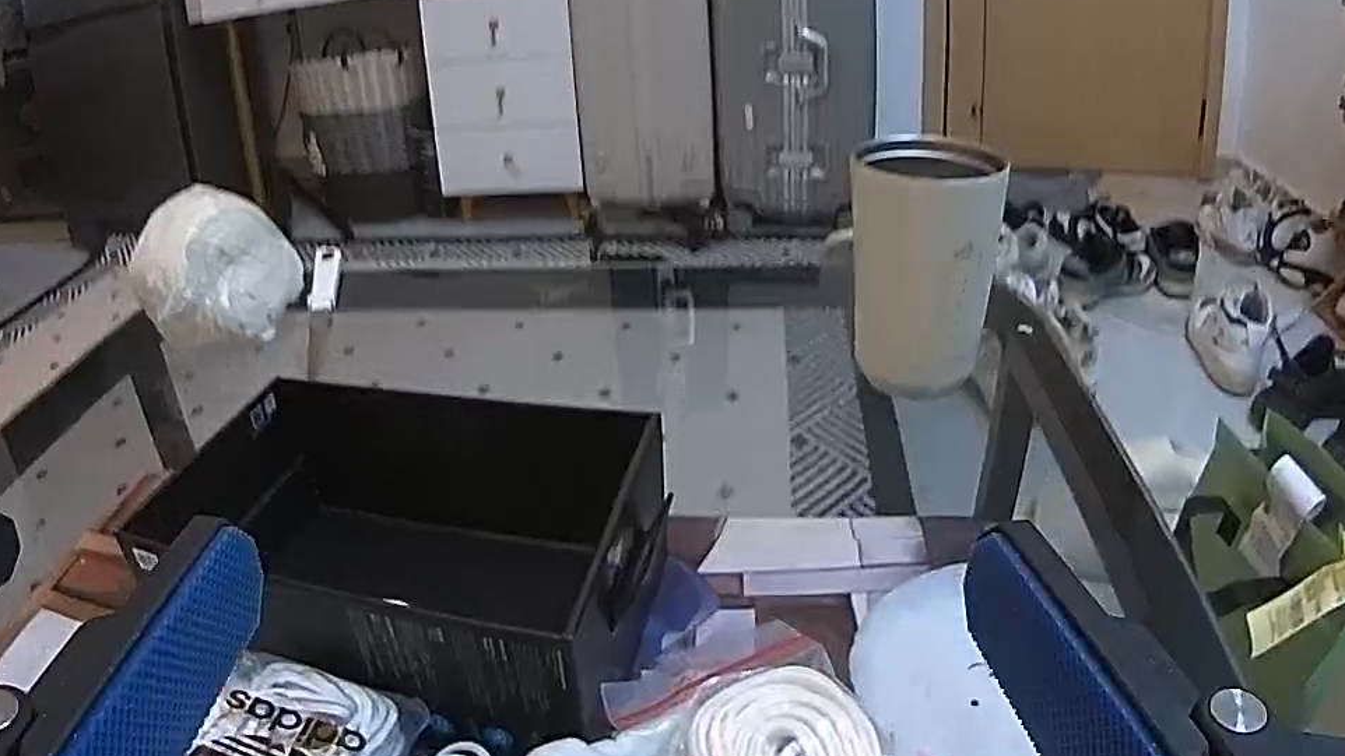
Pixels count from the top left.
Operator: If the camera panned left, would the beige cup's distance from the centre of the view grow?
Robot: yes
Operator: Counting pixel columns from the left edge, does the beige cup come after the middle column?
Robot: yes
